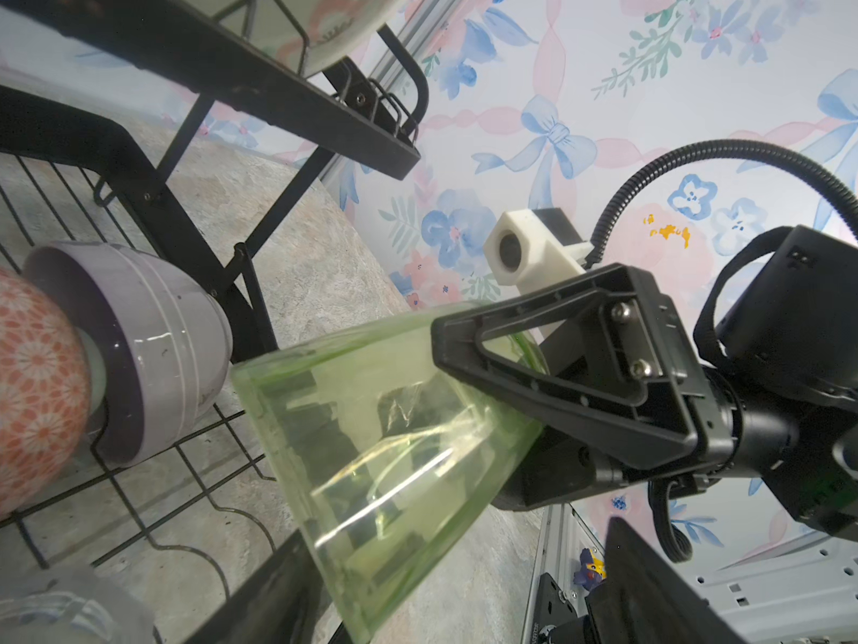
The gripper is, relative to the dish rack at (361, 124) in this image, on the right.
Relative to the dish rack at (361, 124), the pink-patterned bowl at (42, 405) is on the left in the image.
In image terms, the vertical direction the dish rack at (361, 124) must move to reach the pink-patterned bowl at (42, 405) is down.
